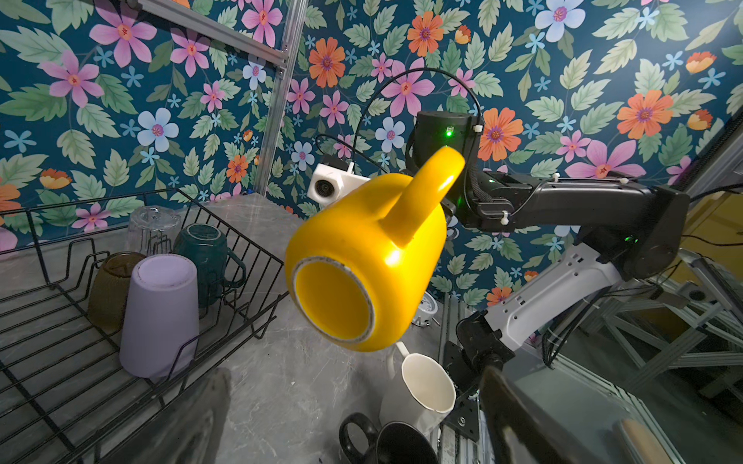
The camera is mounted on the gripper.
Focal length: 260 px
Quick question, how long is the lilac tumbler near (161, 316)?

15.0 centimetres, roughly.

Give the depth of the yellow mug near (365, 250) relative to the camera.

Around 12.4 centimetres.

Range to the dark green mug near (199, 244)?

38.3 centimetres, roughly.

